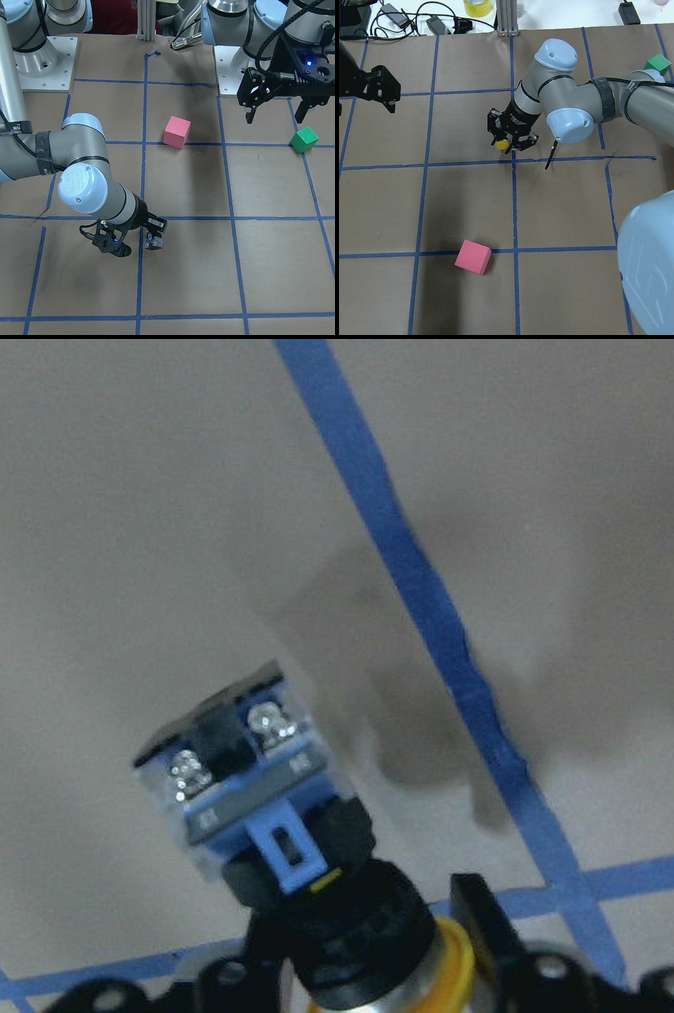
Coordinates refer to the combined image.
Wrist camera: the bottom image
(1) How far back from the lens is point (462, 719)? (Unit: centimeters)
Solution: About 15.5 centimeters.
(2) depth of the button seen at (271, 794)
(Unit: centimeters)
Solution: Somewhere near 11.5 centimeters.
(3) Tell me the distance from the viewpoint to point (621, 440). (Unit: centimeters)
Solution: Maybe 12.1 centimeters.
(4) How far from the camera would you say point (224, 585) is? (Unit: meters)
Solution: 0.157 meters, roughly.
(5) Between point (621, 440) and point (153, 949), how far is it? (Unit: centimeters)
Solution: It comes to 21.5 centimeters.
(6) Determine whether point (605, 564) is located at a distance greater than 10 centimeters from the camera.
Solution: yes
